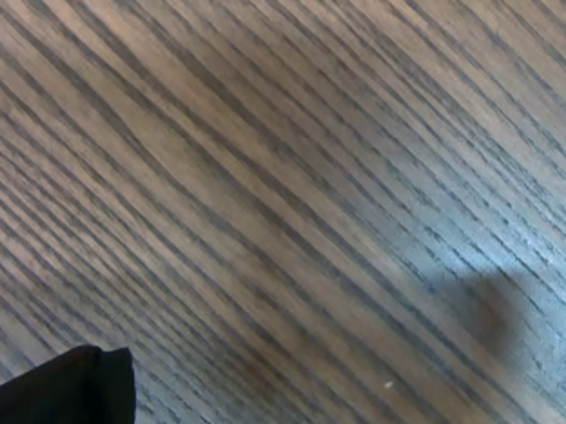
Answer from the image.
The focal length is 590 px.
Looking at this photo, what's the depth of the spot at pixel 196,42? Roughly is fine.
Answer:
Approximately 0.15 metres.
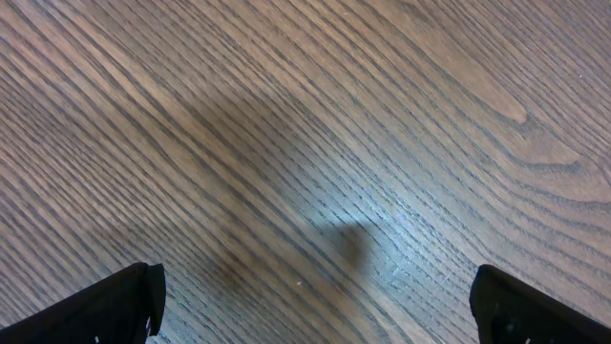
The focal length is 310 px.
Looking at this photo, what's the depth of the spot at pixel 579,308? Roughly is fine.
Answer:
Approximately 0.16 metres.
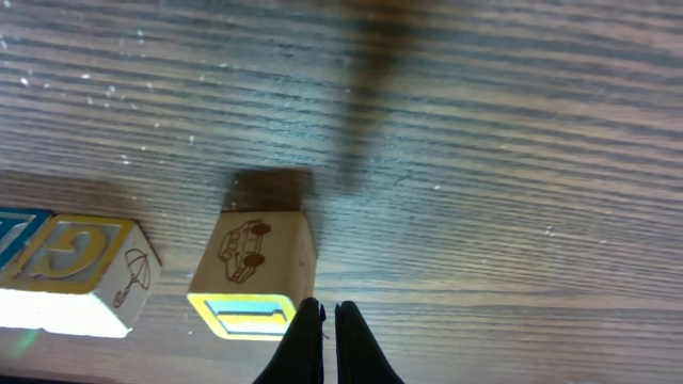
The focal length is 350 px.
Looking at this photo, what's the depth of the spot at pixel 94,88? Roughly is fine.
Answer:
Approximately 0.09 metres.
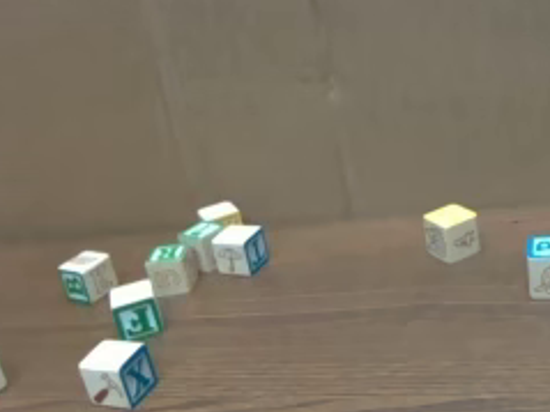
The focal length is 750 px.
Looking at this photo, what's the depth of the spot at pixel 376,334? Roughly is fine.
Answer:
Approximately 0.47 metres.
